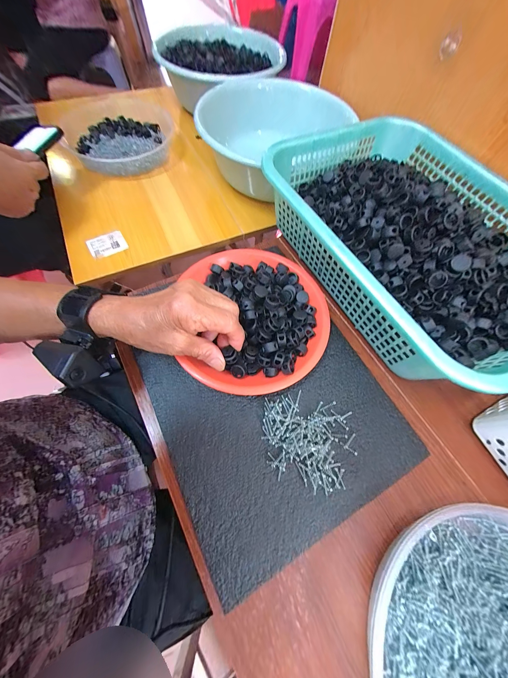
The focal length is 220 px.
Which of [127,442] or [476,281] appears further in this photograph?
[127,442]

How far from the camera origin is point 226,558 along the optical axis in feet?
0.660

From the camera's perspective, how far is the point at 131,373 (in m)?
0.264

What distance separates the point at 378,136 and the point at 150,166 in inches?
17.04

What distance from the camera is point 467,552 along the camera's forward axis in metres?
0.213

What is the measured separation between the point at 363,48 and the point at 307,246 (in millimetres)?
424

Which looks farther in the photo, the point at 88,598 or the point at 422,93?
the point at 422,93

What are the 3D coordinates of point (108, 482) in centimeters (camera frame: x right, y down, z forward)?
(-17.3, 17.1, 26.8)

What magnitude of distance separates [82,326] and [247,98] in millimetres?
571

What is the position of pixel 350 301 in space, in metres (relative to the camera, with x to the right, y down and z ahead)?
(0.125, -0.048, 0.290)

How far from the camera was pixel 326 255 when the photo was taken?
0.922ft

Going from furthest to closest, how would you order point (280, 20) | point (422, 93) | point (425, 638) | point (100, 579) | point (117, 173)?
point (280, 20)
point (117, 173)
point (422, 93)
point (100, 579)
point (425, 638)

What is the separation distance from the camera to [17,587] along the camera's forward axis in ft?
0.539

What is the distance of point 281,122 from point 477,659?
84.9 centimetres

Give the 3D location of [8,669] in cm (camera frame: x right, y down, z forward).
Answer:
(-16.4, 22.1, 15.0)

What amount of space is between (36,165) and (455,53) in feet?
2.057

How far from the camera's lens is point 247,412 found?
0.831ft

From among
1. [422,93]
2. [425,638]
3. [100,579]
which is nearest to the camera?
[425,638]

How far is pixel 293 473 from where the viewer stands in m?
0.232

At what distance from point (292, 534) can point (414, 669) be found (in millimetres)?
123

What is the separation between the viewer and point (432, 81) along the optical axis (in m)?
0.348

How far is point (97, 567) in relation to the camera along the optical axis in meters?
0.227

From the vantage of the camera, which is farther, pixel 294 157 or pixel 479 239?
pixel 294 157
